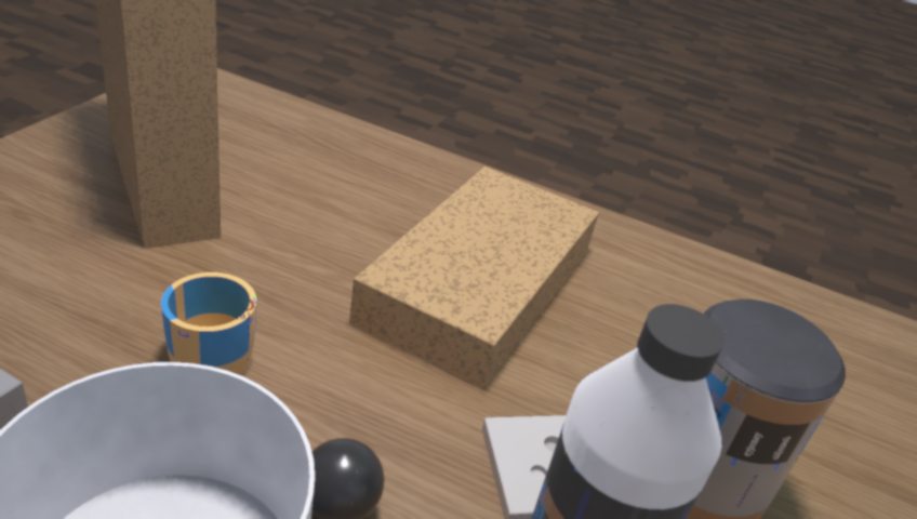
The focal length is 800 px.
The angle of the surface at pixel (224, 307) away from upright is 3°.
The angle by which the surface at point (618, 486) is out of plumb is 0°.
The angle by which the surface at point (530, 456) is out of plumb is 90°.
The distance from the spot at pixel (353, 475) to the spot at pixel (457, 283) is 7 in.
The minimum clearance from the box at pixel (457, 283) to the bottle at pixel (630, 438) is 4 in.
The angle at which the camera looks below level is 36°.
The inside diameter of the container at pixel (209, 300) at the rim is 2 in.
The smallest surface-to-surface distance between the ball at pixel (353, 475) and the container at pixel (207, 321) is 3 in.
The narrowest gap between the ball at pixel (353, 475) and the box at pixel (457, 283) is 4 in.
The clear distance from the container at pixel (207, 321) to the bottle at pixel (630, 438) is 7 in.
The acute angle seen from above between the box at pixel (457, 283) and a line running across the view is 62°.
